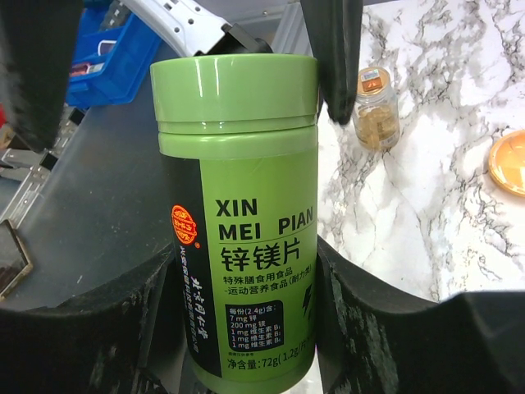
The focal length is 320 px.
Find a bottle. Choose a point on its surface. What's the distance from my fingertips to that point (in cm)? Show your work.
Where the fingertips would meet: pixel (251, 241), depth ≈ 14.9 cm
Bottle: pixel (235, 115), depth ≈ 7.6 cm
Ahead = object depth − fingertip depth = 7.6 − 14.9 = -7.3 cm
Right of the fingertips ≈ -0.1 cm
Down from the fingertips ≈ -3.9 cm
Total distance = √(ahead² + right² + down²) = √((-7.3)² + (-0.1)² + (-3.9)²) = 8.3 cm
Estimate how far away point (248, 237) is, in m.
0.086
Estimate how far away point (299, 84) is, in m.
0.081
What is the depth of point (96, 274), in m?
0.479
